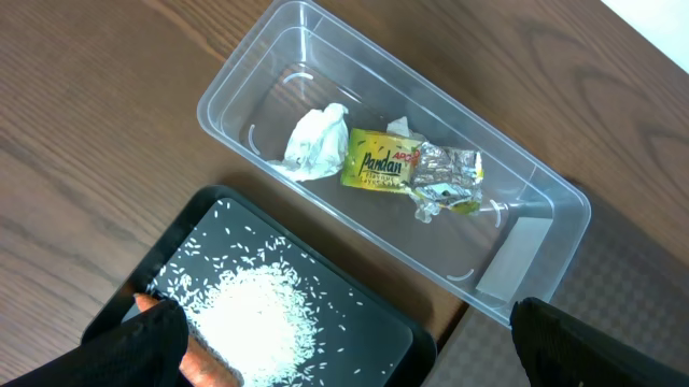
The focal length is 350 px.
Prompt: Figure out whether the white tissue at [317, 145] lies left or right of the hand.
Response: left

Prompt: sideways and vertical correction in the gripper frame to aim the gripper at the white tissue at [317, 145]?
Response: left by 2.8 cm / down by 3.1 cm

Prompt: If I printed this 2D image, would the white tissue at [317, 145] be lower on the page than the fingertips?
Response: no

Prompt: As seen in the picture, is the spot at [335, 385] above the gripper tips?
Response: no

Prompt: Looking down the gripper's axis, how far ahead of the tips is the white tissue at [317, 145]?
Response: 24.1 cm

